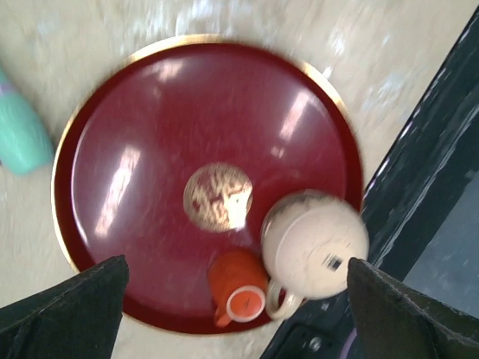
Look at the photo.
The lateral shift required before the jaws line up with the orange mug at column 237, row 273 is 0.5 inches to the left.
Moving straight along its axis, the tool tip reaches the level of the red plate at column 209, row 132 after 8.2 inches.
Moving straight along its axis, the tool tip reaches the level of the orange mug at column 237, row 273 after 4.6 inches.
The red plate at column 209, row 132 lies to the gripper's left.
